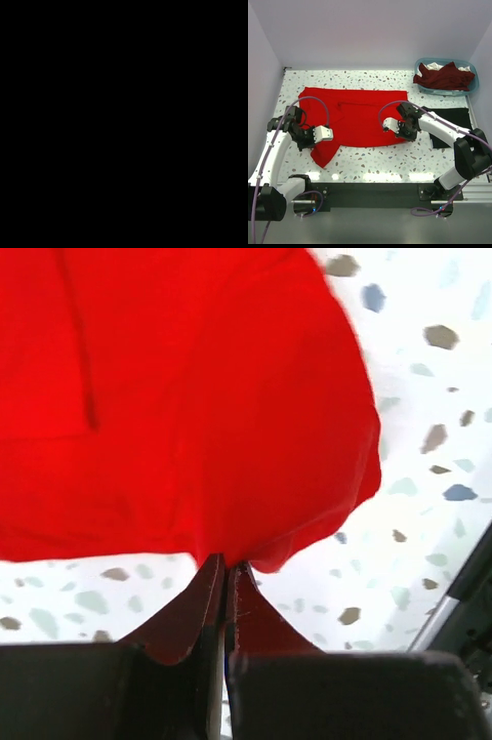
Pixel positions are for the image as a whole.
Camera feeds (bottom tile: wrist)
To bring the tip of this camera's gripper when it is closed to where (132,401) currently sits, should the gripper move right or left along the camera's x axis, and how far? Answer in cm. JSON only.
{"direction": "left", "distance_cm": 6.8}

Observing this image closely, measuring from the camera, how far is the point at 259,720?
0.098ft

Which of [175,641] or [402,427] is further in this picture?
[402,427]

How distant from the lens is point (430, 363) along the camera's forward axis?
0.238 metres

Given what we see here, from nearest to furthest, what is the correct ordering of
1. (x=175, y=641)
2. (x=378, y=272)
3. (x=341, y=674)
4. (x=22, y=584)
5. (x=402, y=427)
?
1. (x=341, y=674)
2. (x=175, y=641)
3. (x=378, y=272)
4. (x=402, y=427)
5. (x=22, y=584)

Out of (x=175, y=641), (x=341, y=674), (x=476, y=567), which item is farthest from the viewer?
(x=476, y=567)

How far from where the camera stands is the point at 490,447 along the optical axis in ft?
0.834

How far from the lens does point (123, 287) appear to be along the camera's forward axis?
0.766 feet

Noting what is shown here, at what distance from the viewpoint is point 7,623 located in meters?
0.346

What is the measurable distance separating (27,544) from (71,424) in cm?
10.9

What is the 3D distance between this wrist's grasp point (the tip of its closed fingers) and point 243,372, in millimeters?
134

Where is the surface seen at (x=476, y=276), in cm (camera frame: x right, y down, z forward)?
(12.8, -12.1, 21.9)

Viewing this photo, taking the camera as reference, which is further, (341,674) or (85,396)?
(85,396)

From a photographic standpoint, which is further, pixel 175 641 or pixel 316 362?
pixel 316 362

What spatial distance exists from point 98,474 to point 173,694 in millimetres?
255

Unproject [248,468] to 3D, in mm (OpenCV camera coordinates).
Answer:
(2, -15, 247)

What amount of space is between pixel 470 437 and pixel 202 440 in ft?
0.565

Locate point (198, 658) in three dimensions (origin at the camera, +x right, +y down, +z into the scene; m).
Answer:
(-0.008, 0.026, 0.063)

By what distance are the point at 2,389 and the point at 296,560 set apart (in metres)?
0.232

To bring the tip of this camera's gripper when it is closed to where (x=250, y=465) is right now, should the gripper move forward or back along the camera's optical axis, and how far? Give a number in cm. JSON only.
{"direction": "forward", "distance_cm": 9.9}

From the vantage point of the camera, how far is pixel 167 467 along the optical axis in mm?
275

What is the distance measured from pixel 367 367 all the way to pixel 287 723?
0.798 ft

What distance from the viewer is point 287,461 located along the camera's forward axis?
244 mm

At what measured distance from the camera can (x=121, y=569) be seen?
314 millimetres

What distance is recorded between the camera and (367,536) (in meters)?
0.285

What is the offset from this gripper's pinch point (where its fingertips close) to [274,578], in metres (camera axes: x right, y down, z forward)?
(0.028, 0.039, 0.157)

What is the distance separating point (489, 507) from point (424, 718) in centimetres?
28.4
